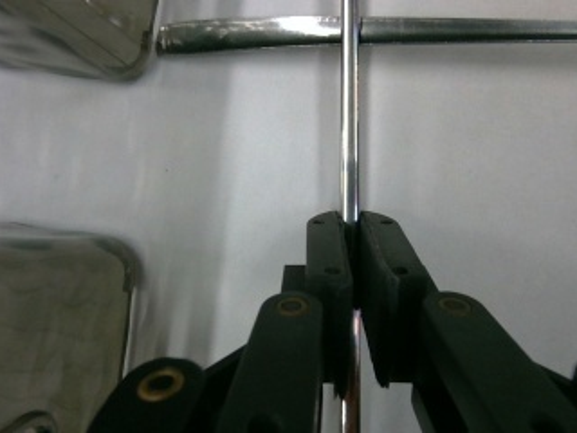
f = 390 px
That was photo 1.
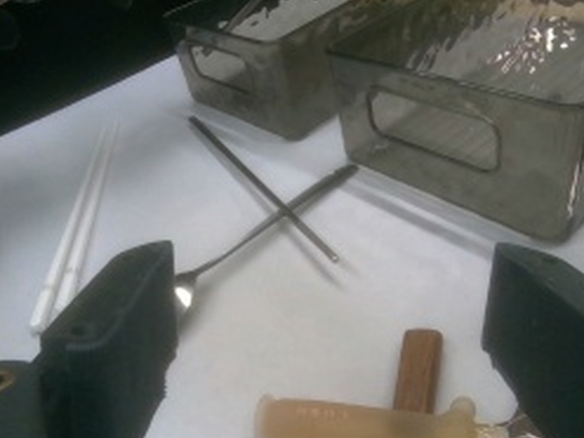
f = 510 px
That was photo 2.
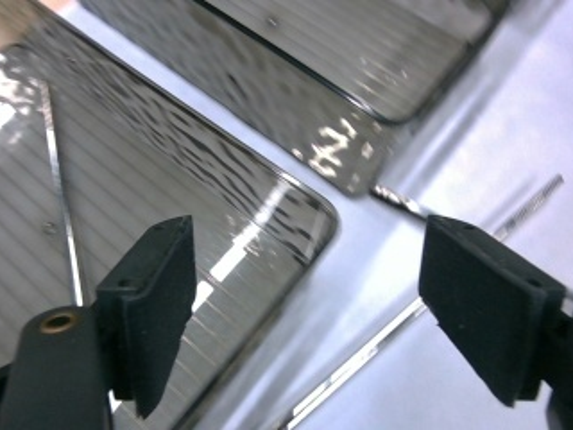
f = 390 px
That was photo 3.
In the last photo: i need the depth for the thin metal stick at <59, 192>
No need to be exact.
22 centimeters
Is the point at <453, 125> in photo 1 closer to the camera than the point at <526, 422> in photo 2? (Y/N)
Y
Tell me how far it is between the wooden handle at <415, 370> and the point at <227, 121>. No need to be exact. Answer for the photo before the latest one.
29 centimeters
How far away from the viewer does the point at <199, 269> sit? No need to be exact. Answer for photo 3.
21 centimeters
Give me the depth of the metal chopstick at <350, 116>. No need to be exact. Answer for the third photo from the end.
11 centimeters
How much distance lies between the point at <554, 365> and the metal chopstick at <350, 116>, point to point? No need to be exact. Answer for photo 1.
9 centimeters
